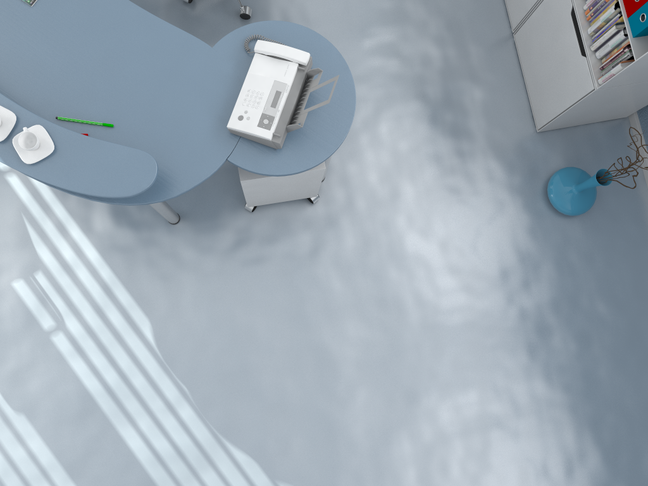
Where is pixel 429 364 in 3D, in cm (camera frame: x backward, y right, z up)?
(-282, 53, -61)

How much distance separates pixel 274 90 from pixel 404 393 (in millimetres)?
1605

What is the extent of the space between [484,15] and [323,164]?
1.52m

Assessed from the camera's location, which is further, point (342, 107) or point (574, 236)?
point (574, 236)

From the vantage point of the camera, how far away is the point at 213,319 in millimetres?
2768

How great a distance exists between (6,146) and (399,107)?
1.88m

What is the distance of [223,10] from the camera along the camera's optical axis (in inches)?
118

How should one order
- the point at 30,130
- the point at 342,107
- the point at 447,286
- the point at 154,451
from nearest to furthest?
the point at 30,130 → the point at 342,107 → the point at 154,451 → the point at 447,286

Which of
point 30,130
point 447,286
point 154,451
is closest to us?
point 30,130

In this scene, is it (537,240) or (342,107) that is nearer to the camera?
(342,107)

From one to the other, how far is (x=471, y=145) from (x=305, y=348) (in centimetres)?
138

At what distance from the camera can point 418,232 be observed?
9.55 ft

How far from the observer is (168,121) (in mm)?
2109

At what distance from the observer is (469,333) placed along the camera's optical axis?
9.38ft

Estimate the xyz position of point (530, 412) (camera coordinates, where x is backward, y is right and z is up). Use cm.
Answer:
(-283, 104, -86)

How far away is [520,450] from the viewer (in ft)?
9.19

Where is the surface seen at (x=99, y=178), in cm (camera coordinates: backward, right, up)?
(-192, -77, 22)

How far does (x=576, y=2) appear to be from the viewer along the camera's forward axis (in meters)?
2.50

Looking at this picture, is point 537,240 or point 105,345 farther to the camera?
point 537,240

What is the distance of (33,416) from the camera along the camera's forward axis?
2644mm

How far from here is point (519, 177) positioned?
299cm

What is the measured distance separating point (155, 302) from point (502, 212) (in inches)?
72.3

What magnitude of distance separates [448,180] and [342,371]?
1.14m
